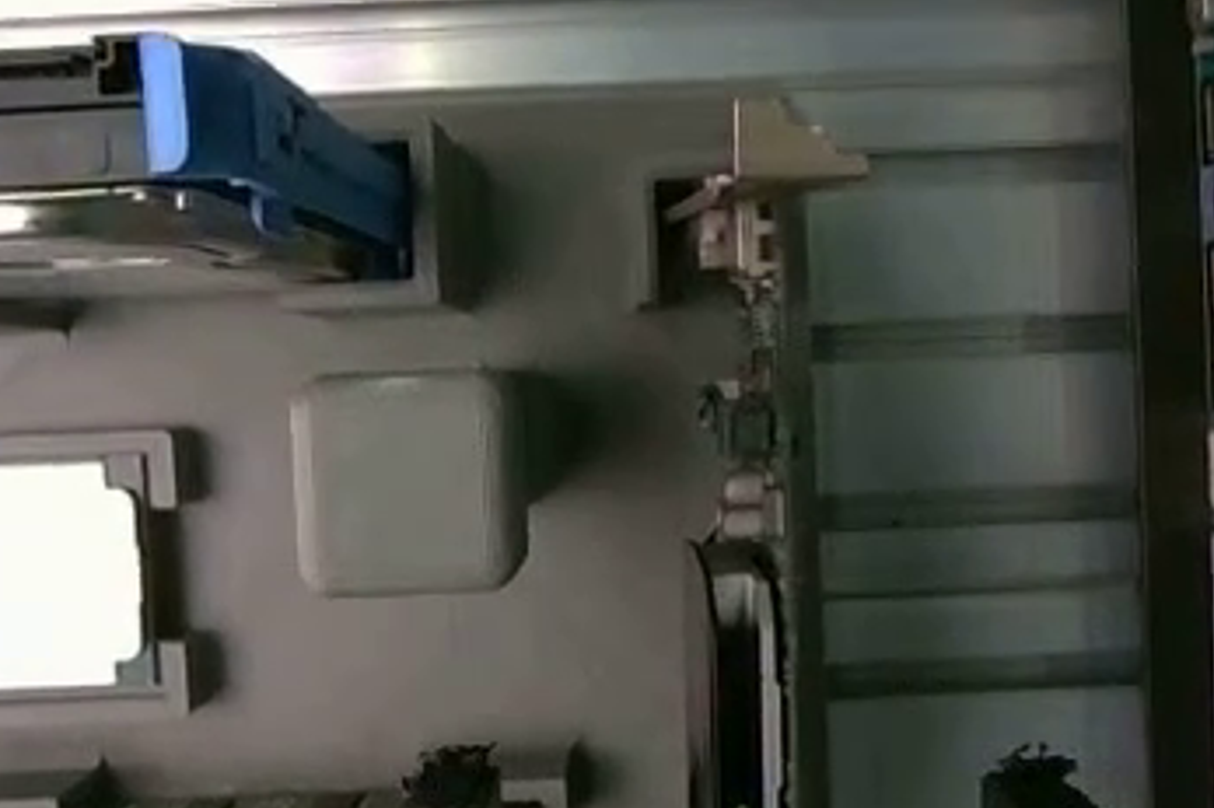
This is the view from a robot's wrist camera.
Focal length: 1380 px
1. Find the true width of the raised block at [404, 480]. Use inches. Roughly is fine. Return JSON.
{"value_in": 1}
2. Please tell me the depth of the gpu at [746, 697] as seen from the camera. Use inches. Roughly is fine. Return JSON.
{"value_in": 10}
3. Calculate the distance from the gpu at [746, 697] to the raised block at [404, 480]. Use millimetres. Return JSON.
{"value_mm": 91}
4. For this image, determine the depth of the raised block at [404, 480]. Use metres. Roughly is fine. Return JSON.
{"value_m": 0.18}
